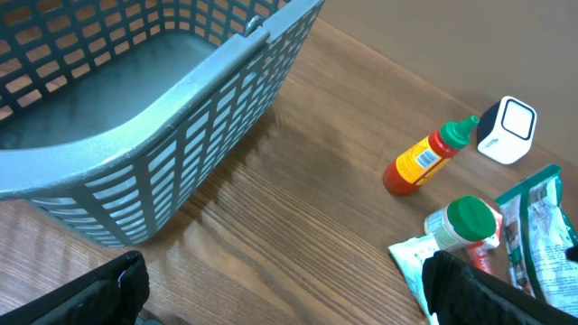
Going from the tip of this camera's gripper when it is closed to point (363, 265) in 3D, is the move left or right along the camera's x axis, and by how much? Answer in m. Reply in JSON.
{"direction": "right", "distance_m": 0.108}

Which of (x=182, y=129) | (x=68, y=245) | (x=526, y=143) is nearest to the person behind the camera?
(x=182, y=129)

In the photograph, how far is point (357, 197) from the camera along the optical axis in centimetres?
48.8

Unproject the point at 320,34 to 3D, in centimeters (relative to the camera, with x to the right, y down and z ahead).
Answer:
(7.3, -31.2, 71.1)

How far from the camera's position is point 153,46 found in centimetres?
49.4

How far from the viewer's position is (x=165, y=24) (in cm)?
50.8

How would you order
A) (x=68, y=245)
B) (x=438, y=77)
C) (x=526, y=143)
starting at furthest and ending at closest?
(x=438, y=77)
(x=526, y=143)
(x=68, y=245)

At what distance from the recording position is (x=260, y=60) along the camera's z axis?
228 mm

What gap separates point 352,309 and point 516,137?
1.646ft

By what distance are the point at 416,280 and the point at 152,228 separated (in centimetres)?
36.1

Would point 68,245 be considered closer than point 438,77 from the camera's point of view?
Yes

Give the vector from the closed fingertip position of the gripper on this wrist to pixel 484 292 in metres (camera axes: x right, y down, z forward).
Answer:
(0.049, -0.002, -0.024)

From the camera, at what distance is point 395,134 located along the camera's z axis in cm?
59.7

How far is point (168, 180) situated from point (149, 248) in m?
0.178

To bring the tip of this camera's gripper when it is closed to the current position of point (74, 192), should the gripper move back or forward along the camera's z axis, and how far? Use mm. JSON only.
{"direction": "forward", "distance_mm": 49}

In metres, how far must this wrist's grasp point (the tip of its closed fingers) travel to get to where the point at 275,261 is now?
0.316

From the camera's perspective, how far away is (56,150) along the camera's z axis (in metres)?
0.106

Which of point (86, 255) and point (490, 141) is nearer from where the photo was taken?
point (86, 255)

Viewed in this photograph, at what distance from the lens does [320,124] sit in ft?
1.814

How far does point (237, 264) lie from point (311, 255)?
4.05 inches

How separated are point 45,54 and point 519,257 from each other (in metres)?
0.756

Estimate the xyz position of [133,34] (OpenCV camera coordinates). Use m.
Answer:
(-0.246, -0.202, 0.456)

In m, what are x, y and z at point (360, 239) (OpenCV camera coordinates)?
(0.108, 0.117, 0.448)

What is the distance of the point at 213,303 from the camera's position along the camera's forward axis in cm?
34.8

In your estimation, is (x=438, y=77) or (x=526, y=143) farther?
(x=438, y=77)

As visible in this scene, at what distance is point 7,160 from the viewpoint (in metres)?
0.099

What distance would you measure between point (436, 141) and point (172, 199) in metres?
0.354
